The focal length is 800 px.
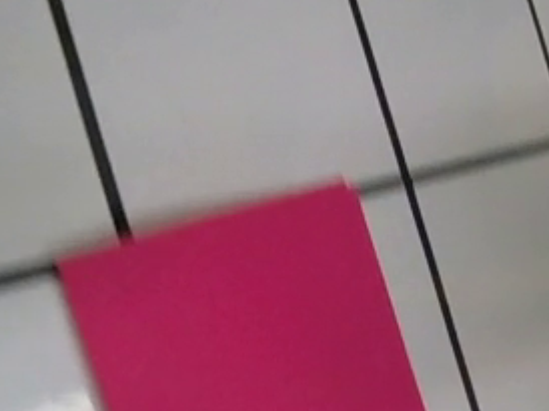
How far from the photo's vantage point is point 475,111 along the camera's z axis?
0.28m

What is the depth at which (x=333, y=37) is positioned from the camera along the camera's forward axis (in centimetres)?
24.9

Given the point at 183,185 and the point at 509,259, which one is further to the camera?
the point at 509,259

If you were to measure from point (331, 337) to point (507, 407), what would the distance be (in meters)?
0.08

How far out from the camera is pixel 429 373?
240 millimetres

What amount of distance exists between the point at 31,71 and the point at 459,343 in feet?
0.49

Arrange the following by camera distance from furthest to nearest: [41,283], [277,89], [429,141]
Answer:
[429,141]
[277,89]
[41,283]

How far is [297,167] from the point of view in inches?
9.01

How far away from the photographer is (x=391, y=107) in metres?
0.26

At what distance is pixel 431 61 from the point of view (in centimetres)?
27.3

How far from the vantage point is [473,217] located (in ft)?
0.88

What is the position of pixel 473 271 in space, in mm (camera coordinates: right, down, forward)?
(67, 22, 262)

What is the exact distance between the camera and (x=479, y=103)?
28.3 cm

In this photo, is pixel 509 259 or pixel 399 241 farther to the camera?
pixel 509 259

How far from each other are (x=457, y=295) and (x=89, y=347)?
0.411 feet

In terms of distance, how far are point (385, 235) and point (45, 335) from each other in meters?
0.11

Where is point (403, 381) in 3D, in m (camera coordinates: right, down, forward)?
(0.039, 0.053, 0.233)

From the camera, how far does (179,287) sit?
0.20 meters

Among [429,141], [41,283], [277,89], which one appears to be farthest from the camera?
[429,141]

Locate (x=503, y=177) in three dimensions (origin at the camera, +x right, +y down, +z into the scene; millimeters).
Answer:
(83, -10, 282)

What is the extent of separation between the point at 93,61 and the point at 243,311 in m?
0.07

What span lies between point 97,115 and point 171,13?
38 mm

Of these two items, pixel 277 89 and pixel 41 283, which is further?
pixel 277 89
